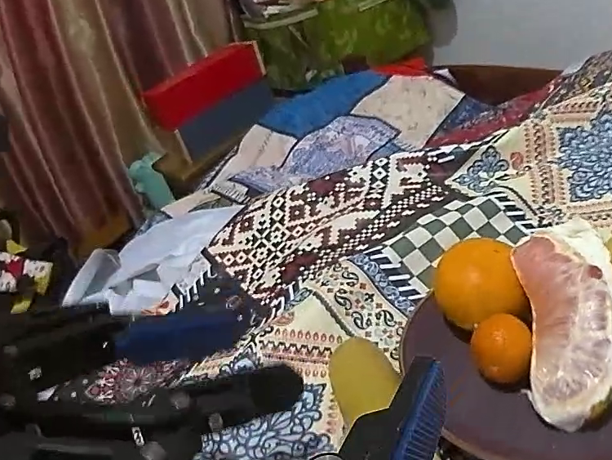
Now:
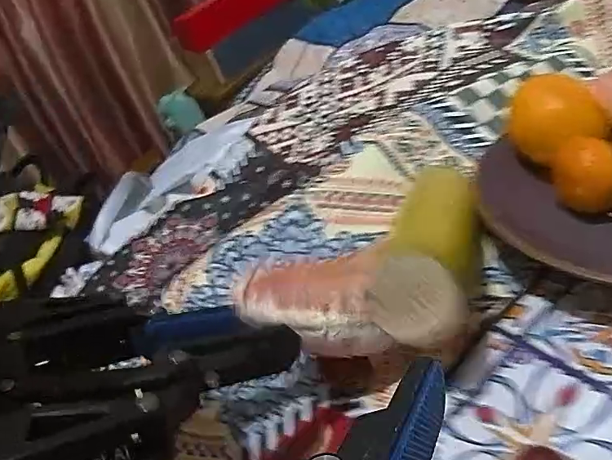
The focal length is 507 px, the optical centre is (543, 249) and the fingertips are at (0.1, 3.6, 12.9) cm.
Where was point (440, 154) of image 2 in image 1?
[375, 307]
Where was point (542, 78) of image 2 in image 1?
[468, 242]
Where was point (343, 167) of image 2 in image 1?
[288, 319]
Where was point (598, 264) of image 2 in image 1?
[503, 443]
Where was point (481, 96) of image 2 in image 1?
[416, 246]
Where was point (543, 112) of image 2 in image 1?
[465, 283]
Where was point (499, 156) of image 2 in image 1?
[427, 317]
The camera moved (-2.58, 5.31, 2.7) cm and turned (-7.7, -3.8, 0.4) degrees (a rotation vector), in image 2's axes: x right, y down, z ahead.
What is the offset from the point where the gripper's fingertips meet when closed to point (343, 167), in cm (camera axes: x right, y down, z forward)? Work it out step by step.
Match in image 1: (288, 319)
Lens distortion: too large to triangulate
Estimated depth ≈ 27.8 cm
Right of the camera ≈ -11.7 cm
Down from the camera ≈ -4.8 cm
From the fingertips = (right, down, depth) − fingertips = (-11.7, -4.8, 27.8) − (0.1, 3.6, 12.9) = (-11.8, -8.4, 14.9) cm
Would closing now pinch that exact spot? no
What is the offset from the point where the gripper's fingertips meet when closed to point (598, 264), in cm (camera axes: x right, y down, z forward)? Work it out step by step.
Match in image 1: (503, 443)
Lens distortion: too large to triangulate
Estimated depth ≈ 21.6 cm
Right of the camera = (x − centre x) × depth / focal length = (598 − 543) × 21.6 / 507 = 2.3 cm
Down from the camera = (y − centre y) × depth / focal length = (264 − 249) × 21.6 / 507 = 0.6 cm
From the fingertips = (right, down, depth) − fingertips = (2.3, 0.6, 21.6) − (0.1, 3.6, 12.9) = (2.2, -3.0, 8.7) cm
Would closing now pinch that exact spot? no
